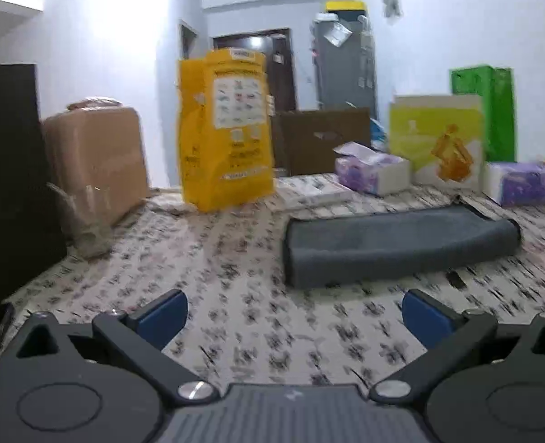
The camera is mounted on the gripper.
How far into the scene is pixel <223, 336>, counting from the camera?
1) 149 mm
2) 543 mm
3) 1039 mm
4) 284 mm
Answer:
4
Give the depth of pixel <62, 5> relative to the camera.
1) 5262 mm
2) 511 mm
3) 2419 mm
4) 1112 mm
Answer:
3
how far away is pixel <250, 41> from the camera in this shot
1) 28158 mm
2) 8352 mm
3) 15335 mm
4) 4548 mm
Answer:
4
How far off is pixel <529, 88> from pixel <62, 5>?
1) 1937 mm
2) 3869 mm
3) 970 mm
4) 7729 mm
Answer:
2
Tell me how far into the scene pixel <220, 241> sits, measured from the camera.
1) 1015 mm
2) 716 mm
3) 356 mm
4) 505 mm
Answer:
4
